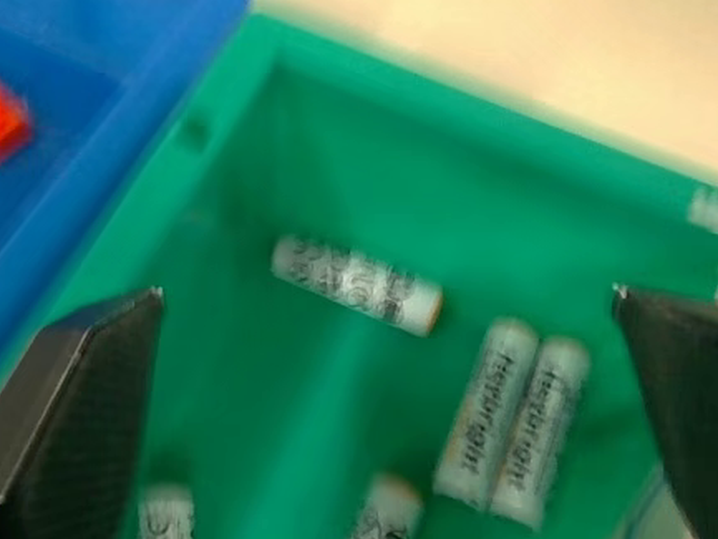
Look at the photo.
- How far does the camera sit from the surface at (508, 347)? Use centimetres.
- Maybe 18.3 centimetres.
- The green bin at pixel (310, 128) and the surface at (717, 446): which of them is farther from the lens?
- The green bin at pixel (310, 128) is farther.
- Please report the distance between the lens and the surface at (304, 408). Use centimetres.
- Roughly 17.8 centimetres.
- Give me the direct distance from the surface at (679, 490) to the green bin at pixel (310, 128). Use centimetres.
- Looks like 10.6 centimetres.
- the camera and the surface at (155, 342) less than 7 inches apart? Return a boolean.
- True
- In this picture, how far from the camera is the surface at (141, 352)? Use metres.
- Its depth is about 0.086 metres.
